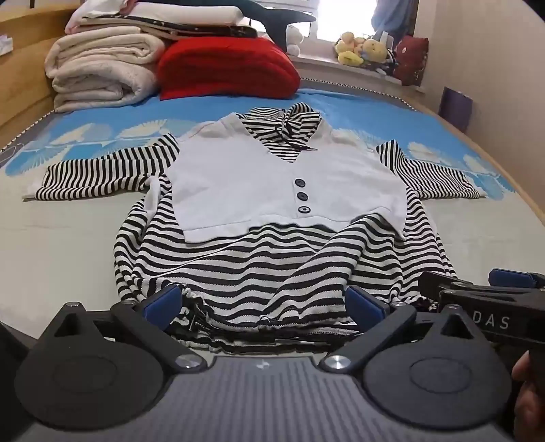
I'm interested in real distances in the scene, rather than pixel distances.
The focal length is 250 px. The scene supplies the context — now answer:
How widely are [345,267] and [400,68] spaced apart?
1.69 metres

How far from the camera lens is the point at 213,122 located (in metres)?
0.61

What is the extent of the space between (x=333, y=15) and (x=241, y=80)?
1.69m

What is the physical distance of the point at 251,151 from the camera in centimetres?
55.3

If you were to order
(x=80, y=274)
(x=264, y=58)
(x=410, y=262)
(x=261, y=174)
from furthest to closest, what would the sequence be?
1. (x=264, y=58)
2. (x=261, y=174)
3. (x=410, y=262)
4. (x=80, y=274)

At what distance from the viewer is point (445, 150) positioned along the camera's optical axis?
751 millimetres

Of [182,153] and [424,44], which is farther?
[424,44]

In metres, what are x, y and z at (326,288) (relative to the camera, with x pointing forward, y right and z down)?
(0.267, 0.064, 0.067)

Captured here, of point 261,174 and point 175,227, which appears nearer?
point 175,227

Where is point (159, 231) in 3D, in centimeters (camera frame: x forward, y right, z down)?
(33.6, -15.2, 0.7)

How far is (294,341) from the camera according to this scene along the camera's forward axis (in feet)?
0.83

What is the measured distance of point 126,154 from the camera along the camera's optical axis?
0.49m

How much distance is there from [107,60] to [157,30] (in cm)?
24.4

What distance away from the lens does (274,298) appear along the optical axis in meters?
0.28

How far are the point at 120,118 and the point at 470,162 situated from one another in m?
1.27

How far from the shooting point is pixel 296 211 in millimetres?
408

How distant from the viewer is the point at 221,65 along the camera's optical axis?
818 mm
